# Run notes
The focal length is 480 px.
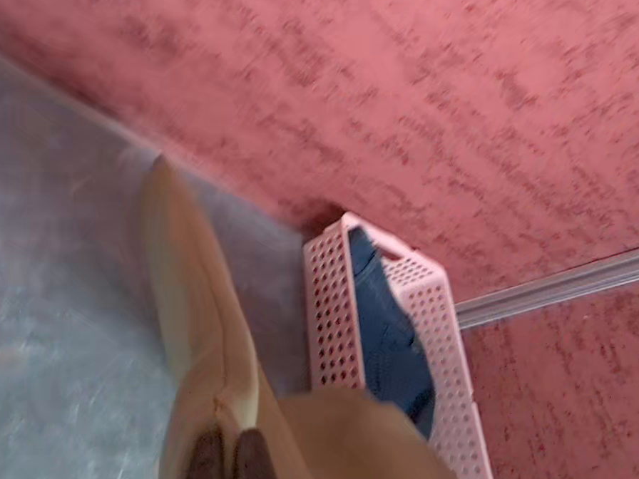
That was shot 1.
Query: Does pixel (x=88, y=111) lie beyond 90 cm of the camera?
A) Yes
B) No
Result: B
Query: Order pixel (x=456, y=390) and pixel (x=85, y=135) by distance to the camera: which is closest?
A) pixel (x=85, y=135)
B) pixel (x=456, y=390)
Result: A
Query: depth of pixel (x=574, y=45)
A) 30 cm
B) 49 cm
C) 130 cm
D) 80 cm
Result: B
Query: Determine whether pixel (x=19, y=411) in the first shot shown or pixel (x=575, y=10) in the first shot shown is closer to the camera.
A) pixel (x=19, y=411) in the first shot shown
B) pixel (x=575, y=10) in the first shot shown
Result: A
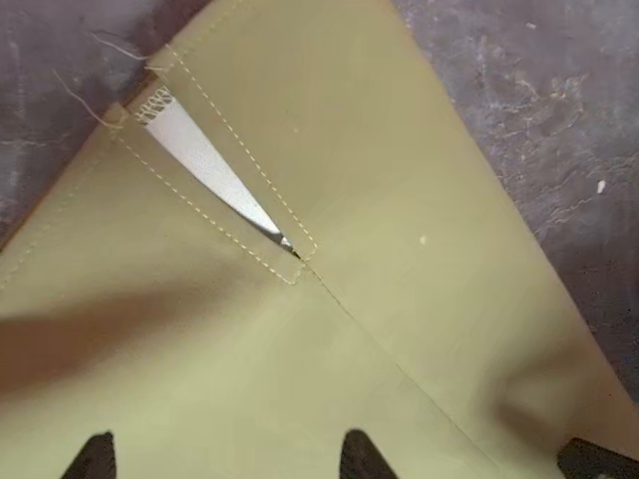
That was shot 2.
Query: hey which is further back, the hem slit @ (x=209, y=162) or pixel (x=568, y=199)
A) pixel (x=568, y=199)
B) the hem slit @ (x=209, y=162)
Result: A
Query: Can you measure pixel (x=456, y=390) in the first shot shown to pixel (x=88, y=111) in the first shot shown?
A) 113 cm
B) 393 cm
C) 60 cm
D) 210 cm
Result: C
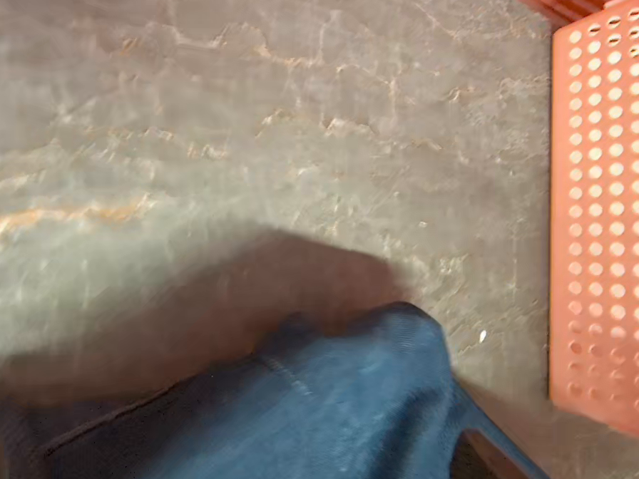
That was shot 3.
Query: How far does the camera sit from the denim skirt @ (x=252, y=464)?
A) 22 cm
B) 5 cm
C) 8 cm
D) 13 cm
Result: A
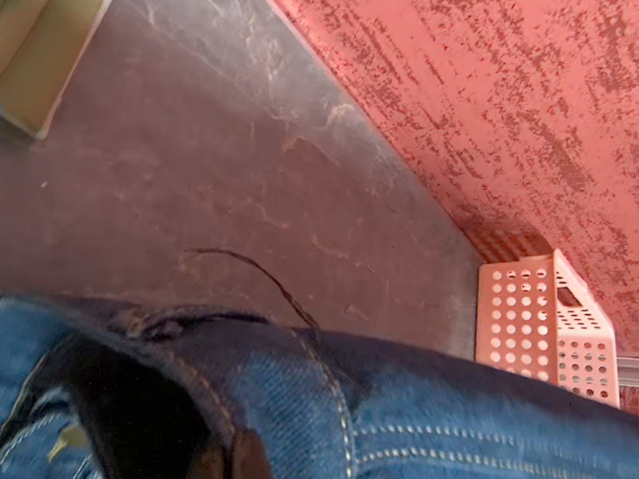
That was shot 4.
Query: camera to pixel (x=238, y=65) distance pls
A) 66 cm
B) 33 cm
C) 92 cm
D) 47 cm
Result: B
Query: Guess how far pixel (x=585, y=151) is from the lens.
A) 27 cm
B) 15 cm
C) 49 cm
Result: C
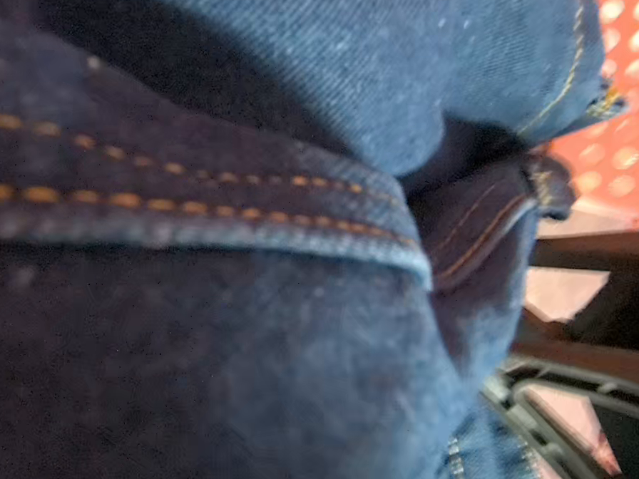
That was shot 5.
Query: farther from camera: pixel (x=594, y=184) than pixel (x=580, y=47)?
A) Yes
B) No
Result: A
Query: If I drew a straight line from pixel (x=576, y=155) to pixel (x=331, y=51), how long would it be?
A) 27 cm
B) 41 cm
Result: A
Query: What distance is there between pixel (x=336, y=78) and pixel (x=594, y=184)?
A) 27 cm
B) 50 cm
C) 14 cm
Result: A
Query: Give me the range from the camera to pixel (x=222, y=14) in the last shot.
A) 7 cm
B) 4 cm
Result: A
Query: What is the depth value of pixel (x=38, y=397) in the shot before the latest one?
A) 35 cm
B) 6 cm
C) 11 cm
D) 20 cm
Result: D
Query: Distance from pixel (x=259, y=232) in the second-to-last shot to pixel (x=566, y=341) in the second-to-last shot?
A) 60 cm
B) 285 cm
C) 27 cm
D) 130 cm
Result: A
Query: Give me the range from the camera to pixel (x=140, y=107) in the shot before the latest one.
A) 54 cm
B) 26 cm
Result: B
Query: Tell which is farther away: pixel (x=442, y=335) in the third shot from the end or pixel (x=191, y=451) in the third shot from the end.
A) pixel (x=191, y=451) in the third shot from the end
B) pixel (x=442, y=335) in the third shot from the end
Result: B
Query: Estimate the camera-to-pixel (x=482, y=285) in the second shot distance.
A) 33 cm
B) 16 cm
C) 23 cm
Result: C
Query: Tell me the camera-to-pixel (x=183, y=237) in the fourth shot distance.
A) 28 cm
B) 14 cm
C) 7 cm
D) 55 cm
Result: A
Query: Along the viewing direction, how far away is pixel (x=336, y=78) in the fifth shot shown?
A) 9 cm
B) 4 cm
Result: A
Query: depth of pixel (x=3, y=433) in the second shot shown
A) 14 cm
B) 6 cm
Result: A
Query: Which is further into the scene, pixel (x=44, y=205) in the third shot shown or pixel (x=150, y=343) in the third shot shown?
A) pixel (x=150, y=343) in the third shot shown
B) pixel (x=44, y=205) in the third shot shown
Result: A
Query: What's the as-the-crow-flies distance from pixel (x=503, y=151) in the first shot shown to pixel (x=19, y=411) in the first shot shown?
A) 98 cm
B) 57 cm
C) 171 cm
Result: B
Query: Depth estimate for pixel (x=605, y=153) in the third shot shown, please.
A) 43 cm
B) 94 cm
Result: A
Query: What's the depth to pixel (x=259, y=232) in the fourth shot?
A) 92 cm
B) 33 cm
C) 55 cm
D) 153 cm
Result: B
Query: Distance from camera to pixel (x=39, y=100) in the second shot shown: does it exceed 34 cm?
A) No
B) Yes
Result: A
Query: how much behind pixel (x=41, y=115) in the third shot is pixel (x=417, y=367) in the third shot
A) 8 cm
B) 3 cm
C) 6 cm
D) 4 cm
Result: A
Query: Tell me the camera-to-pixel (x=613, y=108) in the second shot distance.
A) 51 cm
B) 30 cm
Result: B
